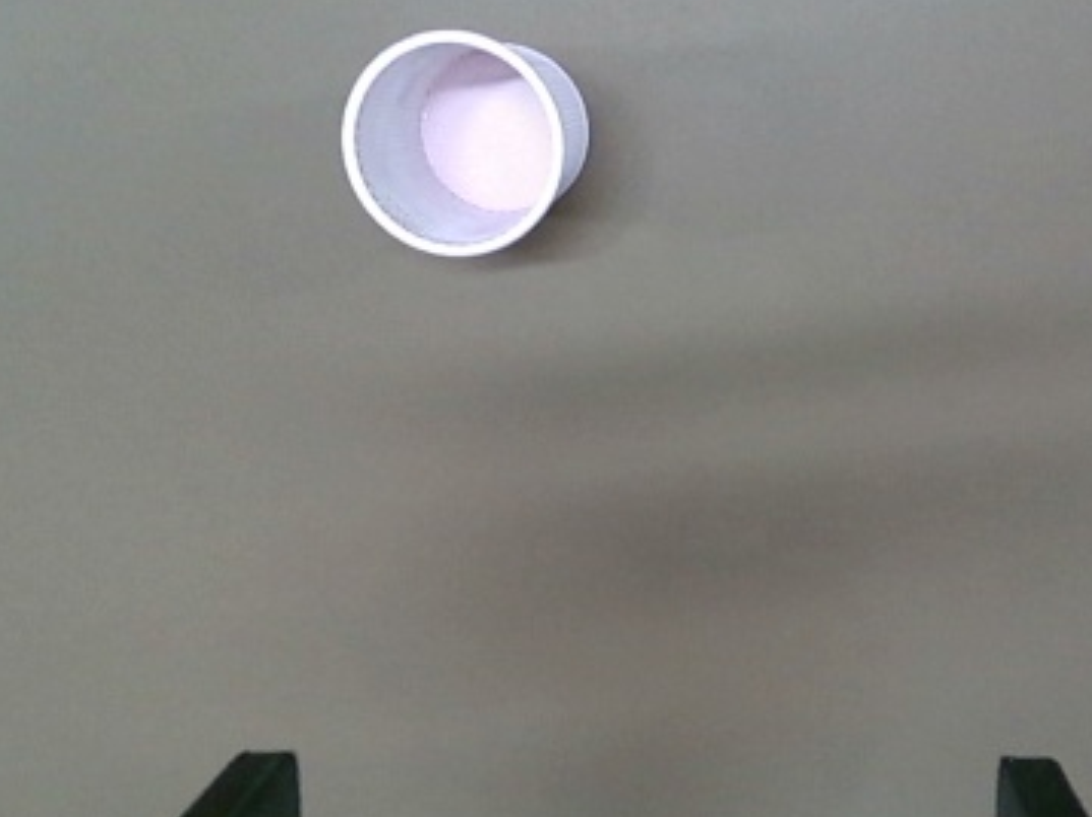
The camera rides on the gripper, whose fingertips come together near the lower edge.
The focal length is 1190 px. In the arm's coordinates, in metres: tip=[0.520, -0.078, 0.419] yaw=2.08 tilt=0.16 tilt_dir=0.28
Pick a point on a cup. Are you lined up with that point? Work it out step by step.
Cup: at (462, 123)
Going straight down, the gripper lands at: (736, 250)
Gap right in the image: about -0.129 m
Gap up in the image: about 0.064 m
Image right, in the arm's axes = (cos(yaw), sin(yaw)) = (cos(2.08), sin(2.08)) = (-0.487, 0.873)
Image up, in the arm's axes = (-sin(yaw), cos(yaw)) = (-0.873, -0.487)
Move = gap right * image right + gap up * image up = -0.129 * (-0.487, 0.873) + 0.064 * (-0.873, -0.487) = (0.007, -0.144) m
Goal = tip + move = (0.520, -0.078) + (0.007, -0.144) = (0.527, -0.222) m
Length of the move = sqrt(0.007^2 + (-0.144)^2) = 0.144 m
Lined up (within 0.02 m)? 0.144 >= 0.02, so no
